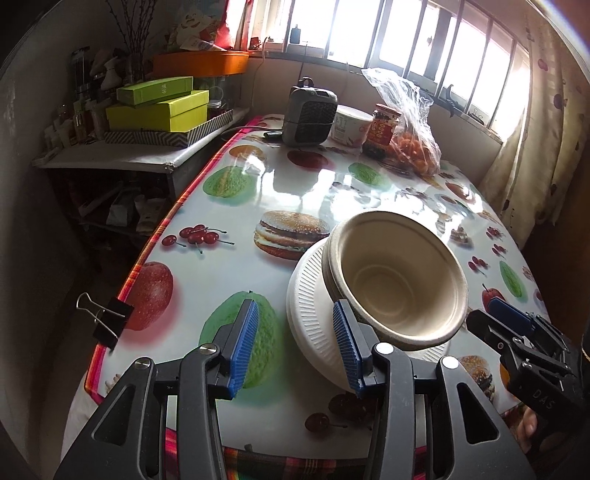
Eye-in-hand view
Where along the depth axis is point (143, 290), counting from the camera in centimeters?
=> 19.1 cm
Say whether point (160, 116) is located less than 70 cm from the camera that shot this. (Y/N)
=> Y
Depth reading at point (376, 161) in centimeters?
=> 49.2 cm
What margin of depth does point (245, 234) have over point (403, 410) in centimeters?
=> 21.6 cm
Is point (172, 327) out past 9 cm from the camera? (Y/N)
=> Y
